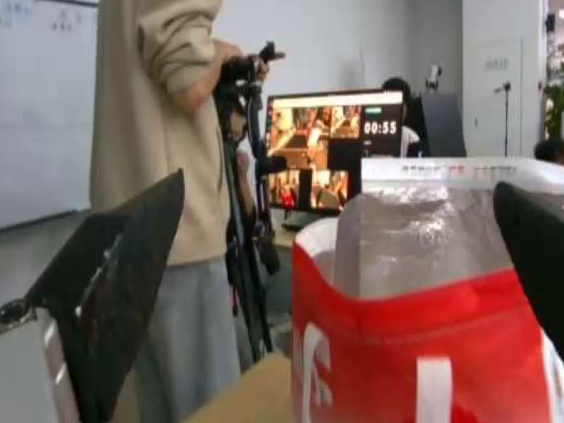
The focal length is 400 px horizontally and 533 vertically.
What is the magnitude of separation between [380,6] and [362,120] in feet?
15.166

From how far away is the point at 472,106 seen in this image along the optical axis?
5.677 m

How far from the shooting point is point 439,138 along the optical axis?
198.8cm

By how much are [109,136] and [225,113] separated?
1.025ft

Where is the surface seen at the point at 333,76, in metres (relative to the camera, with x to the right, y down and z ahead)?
(0.632, -1.214, 4.750)

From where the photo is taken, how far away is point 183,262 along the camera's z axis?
3.078 ft

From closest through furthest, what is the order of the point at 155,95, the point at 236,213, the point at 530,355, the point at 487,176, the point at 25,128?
the point at 530,355 < the point at 487,176 < the point at 155,95 < the point at 236,213 < the point at 25,128

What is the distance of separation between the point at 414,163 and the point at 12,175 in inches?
96.07

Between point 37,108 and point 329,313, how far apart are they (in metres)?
2.581

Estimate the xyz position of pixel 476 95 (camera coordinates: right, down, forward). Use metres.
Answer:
(2.851, -1.280, 5.642)

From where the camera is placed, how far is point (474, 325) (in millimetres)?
290

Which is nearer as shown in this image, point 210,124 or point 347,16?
point 210,124

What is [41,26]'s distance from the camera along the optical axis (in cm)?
238.5

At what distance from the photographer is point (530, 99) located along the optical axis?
5.221 m

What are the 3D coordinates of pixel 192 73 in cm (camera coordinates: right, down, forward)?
(-19.5, -22.8, 88.6)

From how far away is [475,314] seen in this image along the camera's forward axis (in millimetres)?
288

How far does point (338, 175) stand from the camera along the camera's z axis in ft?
5.149

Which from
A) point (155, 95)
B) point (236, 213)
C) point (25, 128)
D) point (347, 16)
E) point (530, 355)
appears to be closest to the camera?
point (530, 355)

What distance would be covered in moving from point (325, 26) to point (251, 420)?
4356 mm

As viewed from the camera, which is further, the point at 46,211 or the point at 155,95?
the point at 46,211

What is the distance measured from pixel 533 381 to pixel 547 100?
6.132 m

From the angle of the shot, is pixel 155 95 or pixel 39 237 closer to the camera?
pixel 155 95

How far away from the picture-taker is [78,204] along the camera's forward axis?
257.0 cm
